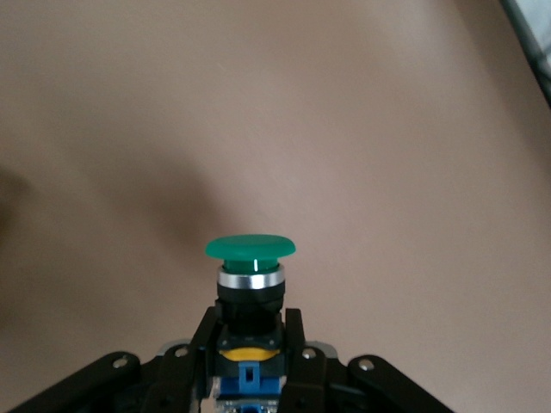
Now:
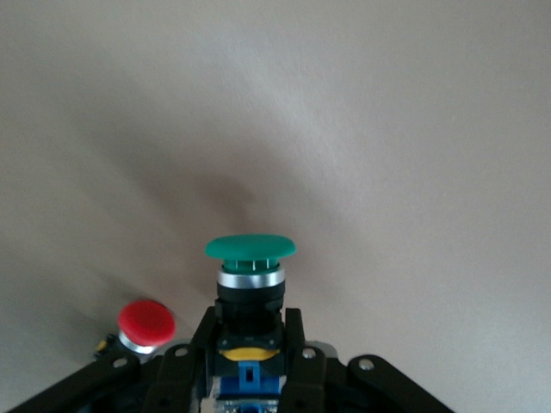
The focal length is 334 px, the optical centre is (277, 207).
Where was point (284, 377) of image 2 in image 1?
moved
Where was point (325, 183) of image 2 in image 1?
[420, 344]
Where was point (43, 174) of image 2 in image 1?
hidden
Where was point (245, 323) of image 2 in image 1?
moved
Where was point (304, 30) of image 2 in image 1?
[420, 258]
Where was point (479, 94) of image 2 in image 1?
[512, 297]
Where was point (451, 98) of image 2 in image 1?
[496, 299]
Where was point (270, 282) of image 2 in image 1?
moved
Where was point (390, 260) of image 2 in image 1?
[453, 393]
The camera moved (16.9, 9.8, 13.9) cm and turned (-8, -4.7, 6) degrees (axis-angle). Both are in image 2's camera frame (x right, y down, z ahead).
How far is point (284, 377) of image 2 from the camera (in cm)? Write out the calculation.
Same point in image 1: it moved, so can't triangulate
Depth by eye ≈ 13.6 cm
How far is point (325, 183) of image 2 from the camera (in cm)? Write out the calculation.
Same point in image 1: (420, 344)
Lens distortion: small
With the camera's turn undone = (420, 344) rotated by (8, 4.7, -6) degrees = (458, 280)
Disparity in x = 458 - 325 = 133 px
Pixels from centre = 458 - 277 = 181 px
Depth = (focal length × move right - pixels from centre × move ahead) / disparity = (334 × 16.9 - 181 × 13.9) / 133 = (5644.6 - 2515.9) / 133 = 3128.7 / 133 = 23.5 cm
